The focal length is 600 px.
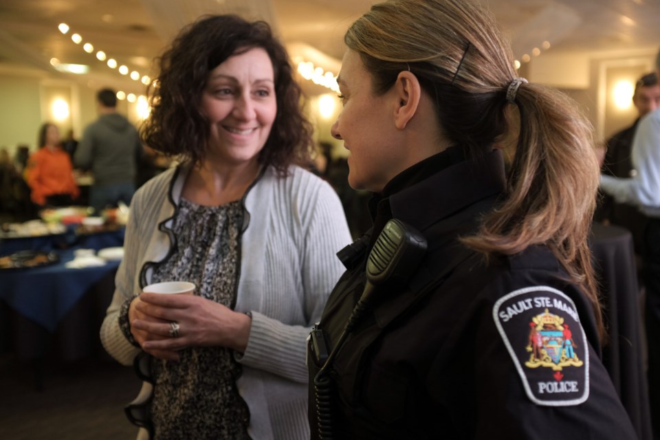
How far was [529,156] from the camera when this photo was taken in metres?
0.82

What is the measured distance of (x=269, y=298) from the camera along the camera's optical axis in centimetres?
136

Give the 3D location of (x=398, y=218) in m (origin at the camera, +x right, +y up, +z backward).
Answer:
(0.10, 0.00, -0.85)

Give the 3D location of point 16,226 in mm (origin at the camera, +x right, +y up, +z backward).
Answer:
(-2071, -43, -3932)

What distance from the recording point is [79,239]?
3750 millimetres

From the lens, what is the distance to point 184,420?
1336 mm

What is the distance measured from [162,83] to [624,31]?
10.4 m

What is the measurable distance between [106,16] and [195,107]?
7916mm

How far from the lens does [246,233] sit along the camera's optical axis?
140 cm

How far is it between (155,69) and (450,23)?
1.07 meters

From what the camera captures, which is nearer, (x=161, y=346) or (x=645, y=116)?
(x=161, y=346)

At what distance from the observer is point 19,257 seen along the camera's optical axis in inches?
128

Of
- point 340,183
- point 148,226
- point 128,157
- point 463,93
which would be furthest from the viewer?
point 340,183

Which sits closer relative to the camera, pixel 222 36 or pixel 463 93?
pixel 463 93

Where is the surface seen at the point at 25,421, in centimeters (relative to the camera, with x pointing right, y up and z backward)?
(-160, -106, -313)

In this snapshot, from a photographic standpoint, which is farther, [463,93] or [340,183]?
[340,183]

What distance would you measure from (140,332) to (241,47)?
2.36 feet

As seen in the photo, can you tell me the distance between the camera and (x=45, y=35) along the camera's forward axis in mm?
9609

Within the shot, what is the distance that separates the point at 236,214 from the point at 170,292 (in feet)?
0.91

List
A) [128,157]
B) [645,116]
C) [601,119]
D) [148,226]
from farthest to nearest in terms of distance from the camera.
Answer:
[601,119] → [128,157] → [645,116] → [148,226]

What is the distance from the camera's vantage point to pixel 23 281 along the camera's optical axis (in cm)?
309

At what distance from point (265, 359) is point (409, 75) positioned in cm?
72

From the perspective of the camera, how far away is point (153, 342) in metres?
1.28
